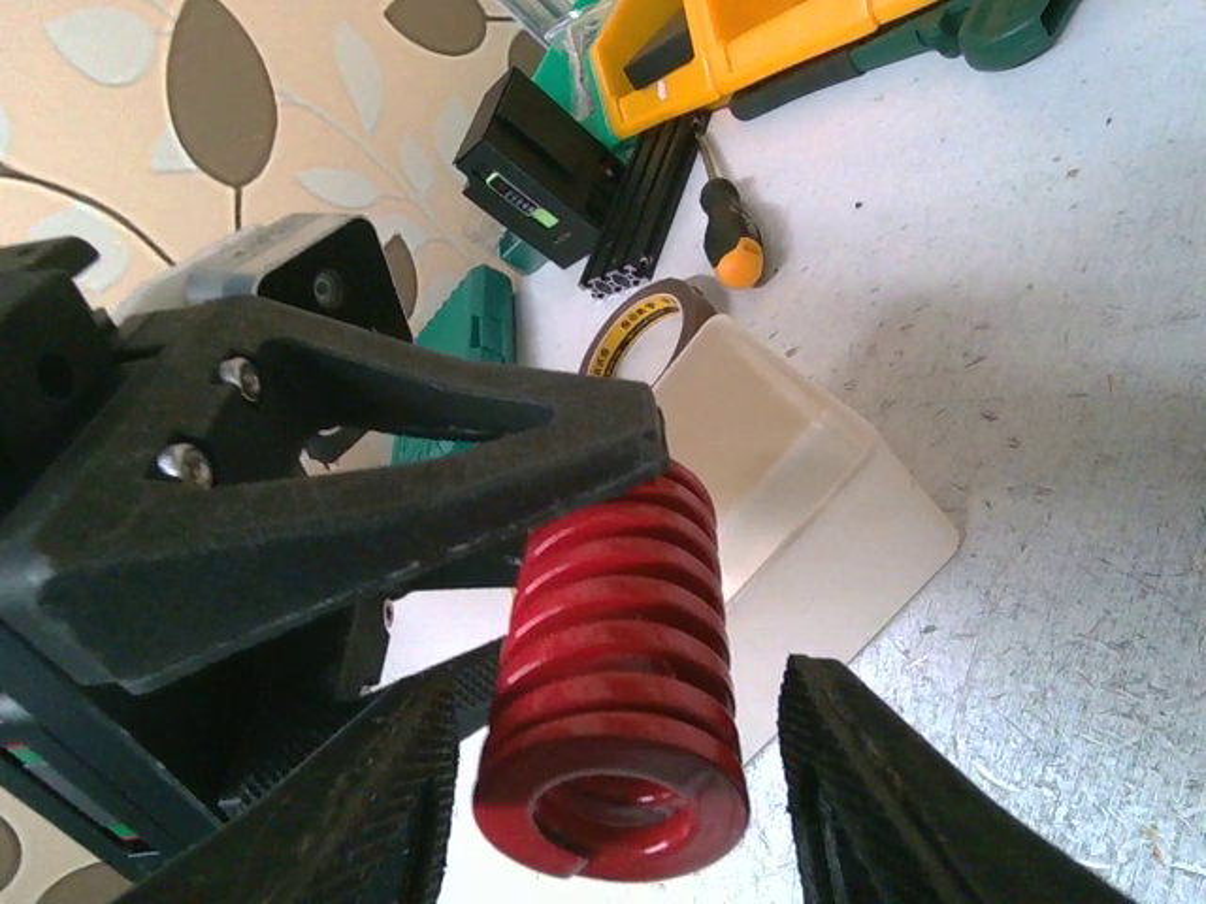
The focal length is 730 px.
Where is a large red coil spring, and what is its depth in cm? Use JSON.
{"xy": [630, 818], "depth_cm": 8.7}
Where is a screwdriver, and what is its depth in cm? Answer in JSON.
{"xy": [735, 253], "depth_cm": 38.1}
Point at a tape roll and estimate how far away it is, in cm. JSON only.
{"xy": [664, 300], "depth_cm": 43.5}
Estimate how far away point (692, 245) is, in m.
0.467
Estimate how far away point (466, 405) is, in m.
0.114
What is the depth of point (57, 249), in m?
0.113
